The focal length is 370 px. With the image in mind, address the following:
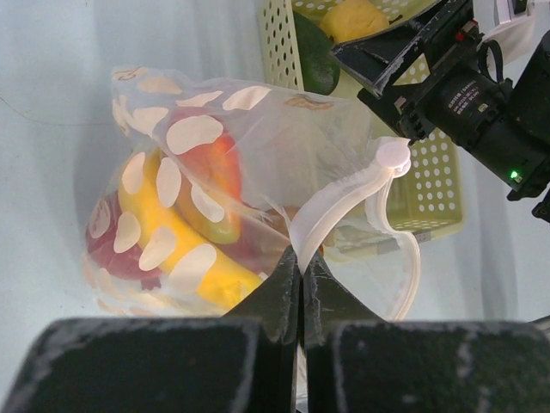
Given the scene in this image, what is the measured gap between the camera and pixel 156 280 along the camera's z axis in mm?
215

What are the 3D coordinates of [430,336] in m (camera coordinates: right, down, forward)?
(0.014, 0.012, 0.032)

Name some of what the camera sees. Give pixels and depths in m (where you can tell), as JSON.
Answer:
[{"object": "clear dotted zip-top bag", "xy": [198, 215]}, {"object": "yellow banana", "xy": [178, 250], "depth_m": 0.205}]

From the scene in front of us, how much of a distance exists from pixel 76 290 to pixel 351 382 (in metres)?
0.356

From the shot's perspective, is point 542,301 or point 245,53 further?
point 542,301

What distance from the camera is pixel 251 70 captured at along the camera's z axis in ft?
1.353

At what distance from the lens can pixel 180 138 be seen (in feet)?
0.674

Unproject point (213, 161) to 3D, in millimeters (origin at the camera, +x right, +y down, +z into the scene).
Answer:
(-32, -24, 199)

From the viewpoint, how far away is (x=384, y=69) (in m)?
0.299

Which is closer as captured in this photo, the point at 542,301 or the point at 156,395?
the point at 156,395

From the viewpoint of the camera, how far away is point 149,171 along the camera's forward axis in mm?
220

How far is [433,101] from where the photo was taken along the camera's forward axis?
298 mm

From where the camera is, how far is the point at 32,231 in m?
0.323

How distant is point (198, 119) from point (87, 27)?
22.1cm

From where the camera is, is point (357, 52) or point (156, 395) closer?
point (156, 395)

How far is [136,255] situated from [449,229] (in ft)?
1.138

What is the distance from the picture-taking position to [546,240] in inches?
25.69

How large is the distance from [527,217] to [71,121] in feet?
2.314
